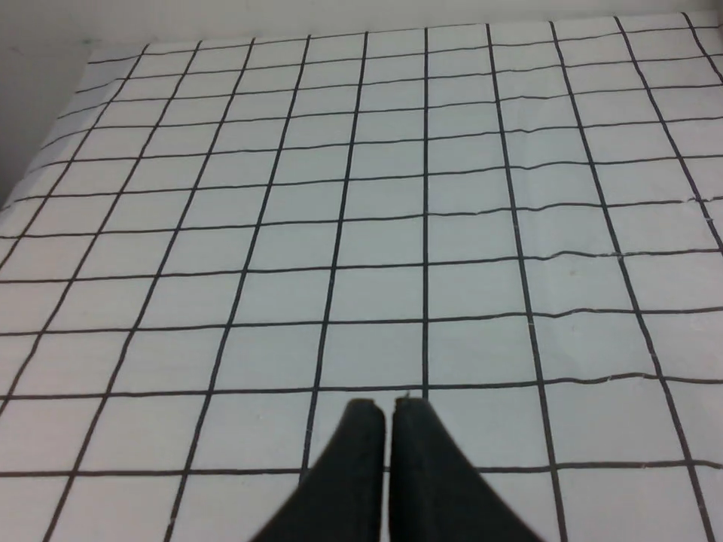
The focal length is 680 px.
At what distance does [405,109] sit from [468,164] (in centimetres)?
7.8

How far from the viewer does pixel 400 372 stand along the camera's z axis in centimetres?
29.2

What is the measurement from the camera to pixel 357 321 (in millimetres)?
318

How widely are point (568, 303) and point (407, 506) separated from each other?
23.7 centimetres

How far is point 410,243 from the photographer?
0.35 metres

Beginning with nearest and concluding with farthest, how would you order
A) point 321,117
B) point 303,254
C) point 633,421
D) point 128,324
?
point 633,421 → point 128,324 → point 303,254 → point 321,117

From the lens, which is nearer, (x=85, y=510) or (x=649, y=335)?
(x=85, y=510)

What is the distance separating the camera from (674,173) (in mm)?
370

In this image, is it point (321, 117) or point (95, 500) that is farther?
point (321, 117)

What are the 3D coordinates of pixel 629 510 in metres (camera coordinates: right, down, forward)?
(0.093, 0.083, 0.235)

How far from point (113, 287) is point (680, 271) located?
280 millimetres

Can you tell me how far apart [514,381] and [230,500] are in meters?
0.12

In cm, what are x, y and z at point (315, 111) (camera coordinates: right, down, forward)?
(-3.1, -11.0, 47.0)

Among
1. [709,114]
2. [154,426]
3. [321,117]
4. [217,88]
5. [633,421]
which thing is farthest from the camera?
[217,88]

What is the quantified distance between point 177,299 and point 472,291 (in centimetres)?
14.7

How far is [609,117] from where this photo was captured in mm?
418

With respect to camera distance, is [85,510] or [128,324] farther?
[128,324]

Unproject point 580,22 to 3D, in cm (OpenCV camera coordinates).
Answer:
(16.6, -18.8, 51.8)

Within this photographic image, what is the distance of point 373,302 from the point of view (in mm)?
326

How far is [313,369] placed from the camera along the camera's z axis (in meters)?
0.30

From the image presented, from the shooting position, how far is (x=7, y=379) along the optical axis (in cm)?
31.7

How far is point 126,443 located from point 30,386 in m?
0.06

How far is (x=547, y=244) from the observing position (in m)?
0.34
